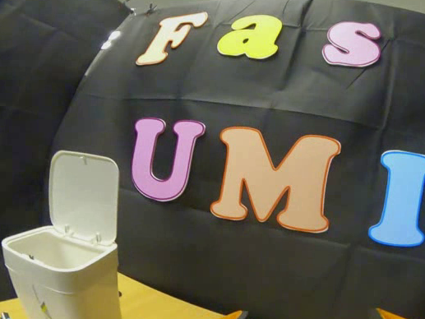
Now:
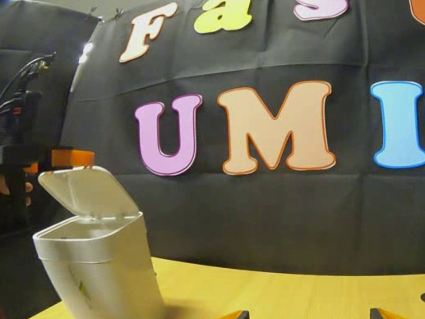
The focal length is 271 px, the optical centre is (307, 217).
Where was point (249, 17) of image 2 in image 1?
[275, 48]
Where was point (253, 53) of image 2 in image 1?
[269, 90]
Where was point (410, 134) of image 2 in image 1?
[411, 212]
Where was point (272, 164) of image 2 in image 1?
[262, 216]
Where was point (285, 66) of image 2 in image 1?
[299, 113]
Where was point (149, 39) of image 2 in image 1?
[170, 46]
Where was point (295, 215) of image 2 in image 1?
[273, 273]
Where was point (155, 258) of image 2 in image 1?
[123, 278]
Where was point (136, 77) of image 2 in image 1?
[147, 86]
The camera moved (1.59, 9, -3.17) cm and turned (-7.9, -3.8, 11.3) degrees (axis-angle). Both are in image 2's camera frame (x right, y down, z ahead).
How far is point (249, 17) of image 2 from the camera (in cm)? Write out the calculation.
Match in image 1: (275, 48)
Lens distortion: too large to triangulate
Depth by eye ≈ 68.3 cm
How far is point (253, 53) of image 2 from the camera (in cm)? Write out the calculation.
Match in image 1: (269, 90)
Lens distortion: too large to triangulate
Depth by eye ≈ 70.3 cm
